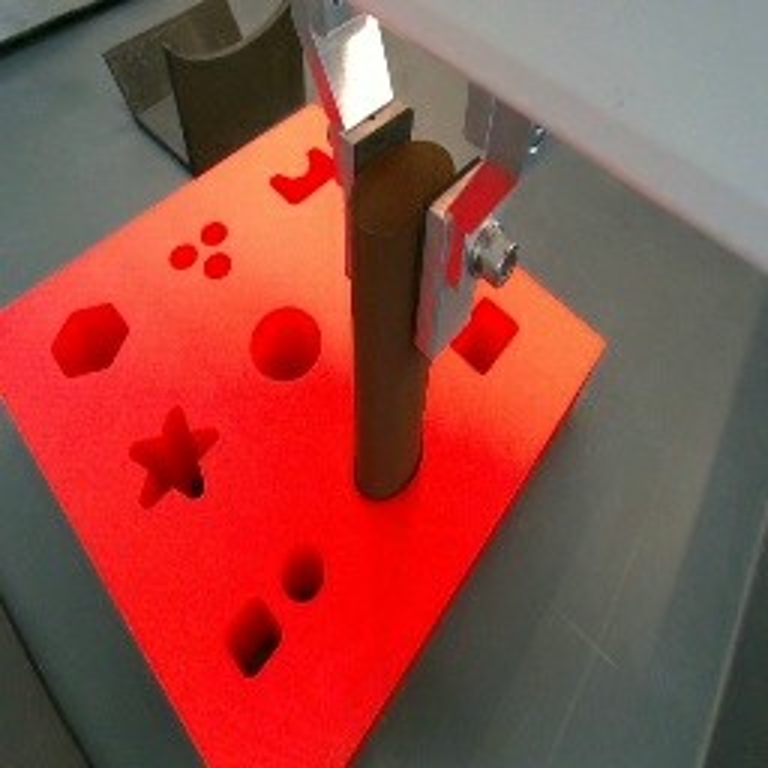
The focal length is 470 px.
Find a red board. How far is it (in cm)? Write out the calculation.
Position in the image: (181, 388)
Edges: (58, 277), (458, 589)
Size in the image = sqrt((458 - 58)^2 + (589 - 277)^2) = 507 px
True size ≈ 22.8 cm
Distance = focal length * true size / size in the image = 470 * 22.8 / 507 = 21.1 cm
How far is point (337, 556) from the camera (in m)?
0.19
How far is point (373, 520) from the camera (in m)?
0.19
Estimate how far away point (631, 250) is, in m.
0.35
